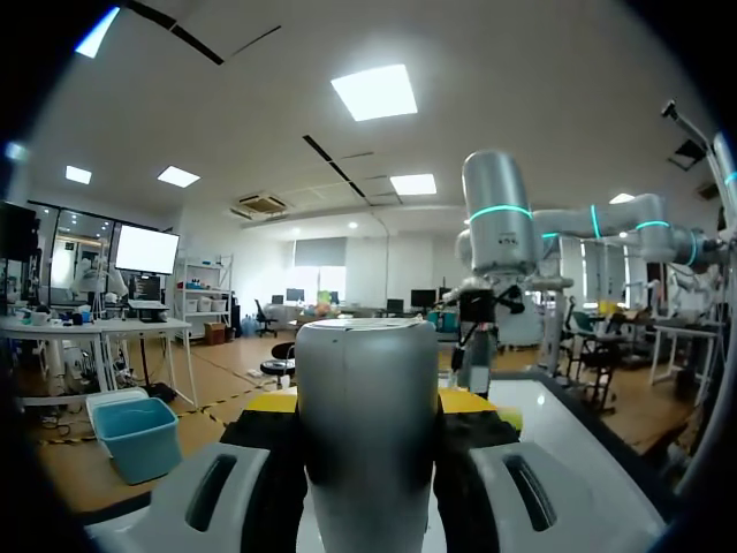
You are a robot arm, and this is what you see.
[request] Depth ordering question: the probe at (366, 462) in front of the point at (263, 236) relative to the camera? Reply YES or NO.
[reply] YES
[request] What's the camera depth reading for the point at (471, 310)?
[reply] approximately 28 centimetres
[request] How much distance separates the camera from the point at (441, 379)?
[reply] approximately 71 centimetres
[request] What depth would a depth sensor at the camera report for the point at (373, 280)?
[reply] approximately 516 centimetres
[request] What's the depth to the point at (278, 289)?
[reply] approximately 579 centimetres
[request] Estimate the camera's range to the point at (220, 205).
[reply] approximately 378 centimetres
[request] Give the depth of the point at (244, 194) relative to the camera.
[reply] approximately 342 centimetres
